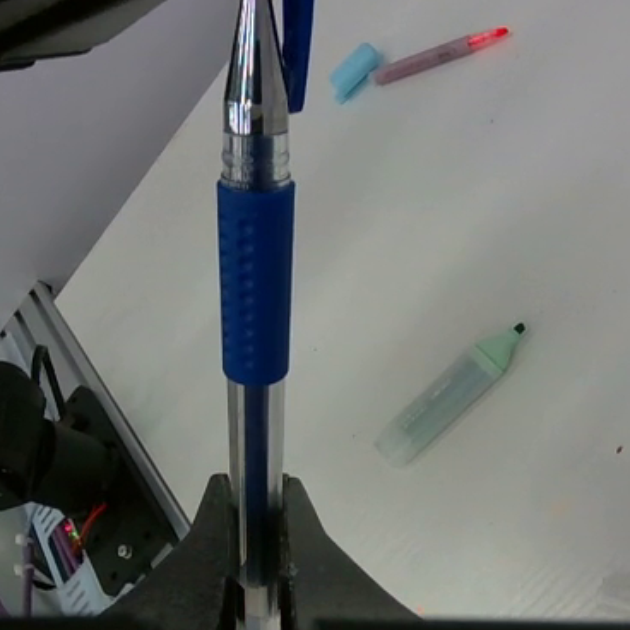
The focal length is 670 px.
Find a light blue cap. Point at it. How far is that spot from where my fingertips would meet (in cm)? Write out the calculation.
Where the fingertips would meet: pixel (262, 494), depth ≈ 14.9 cm
Light blue cap: pixel (356, 69), depth ≈ 51.0 cm
Forward = object depth - fingertip depth = 51.0 - 14.9 = 36.1 cm
Right of the fingertips ≈ 6.8 cm
Down from the fingertips ≈ -27.5 cm
Distance = √(forward² + right² + down²) = √(36.1² + 6.8² + (-27.5)²) = 45.9 cm
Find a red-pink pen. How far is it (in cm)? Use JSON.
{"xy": [445, 53], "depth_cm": 46.3}
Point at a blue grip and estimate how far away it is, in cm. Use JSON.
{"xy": [257, 279], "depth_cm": 9.0}
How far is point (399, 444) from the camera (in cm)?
37.3
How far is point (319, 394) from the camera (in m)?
0.43
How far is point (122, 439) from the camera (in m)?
0.54
